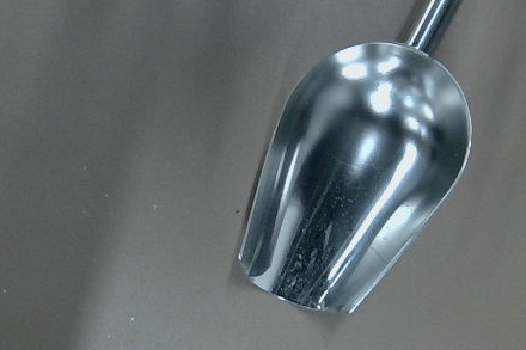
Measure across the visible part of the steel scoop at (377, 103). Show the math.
True span ~ 8.8 cm
Edges: (312, 70), (469, 149)
Span in the image = sqrt((469 - 312)**2 + (149 - 70)**2) = 176 px
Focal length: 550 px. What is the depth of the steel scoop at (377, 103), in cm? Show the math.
Distance = focal length * true span / span in the image = 550 * 8.8 / 176 = 27.5 cm
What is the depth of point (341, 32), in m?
0.313
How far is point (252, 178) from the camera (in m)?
0.312
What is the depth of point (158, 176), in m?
0.305
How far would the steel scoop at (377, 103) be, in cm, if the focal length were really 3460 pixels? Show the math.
Distance = focal length * true span / span in the image = 3460 * 8.8 / 176 = 173.0 cm
